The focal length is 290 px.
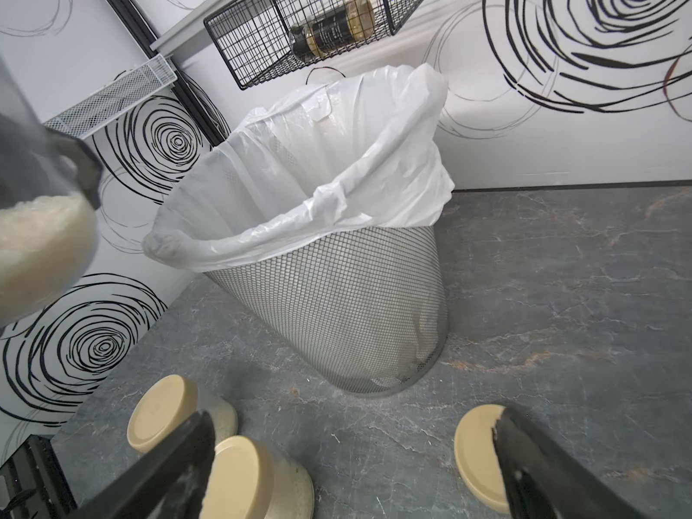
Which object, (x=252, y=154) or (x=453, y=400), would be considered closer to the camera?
(x=453, y=400)

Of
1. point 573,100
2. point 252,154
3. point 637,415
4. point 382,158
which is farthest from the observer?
point 573,100

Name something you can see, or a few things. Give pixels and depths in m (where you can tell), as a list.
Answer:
- mesh bin [353, 305]
- white liner [343, 180]: 0.171 m
- loose tan lid [478, 453]: 0.278 m

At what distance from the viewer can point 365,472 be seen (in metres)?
0.33

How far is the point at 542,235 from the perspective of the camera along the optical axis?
42.7 centimetres

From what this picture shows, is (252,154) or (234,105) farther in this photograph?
(234,105)

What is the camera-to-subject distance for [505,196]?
51.2 centimetres

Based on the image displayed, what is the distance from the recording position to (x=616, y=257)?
359mm

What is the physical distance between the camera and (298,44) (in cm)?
37.0

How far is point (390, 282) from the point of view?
0.820ft

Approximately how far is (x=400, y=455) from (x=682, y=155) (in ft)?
1.75

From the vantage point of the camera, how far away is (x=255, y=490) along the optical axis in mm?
252

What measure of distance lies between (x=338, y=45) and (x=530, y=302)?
15.17 inches

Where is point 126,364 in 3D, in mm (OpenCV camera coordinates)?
(-479, 215, 651)

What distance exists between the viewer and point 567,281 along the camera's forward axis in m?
0.37

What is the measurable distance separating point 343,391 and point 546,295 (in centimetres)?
29.3

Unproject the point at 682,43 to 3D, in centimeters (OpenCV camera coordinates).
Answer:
(39.4, -23.5, 32.5)

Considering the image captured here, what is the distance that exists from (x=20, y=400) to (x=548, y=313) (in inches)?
37.84
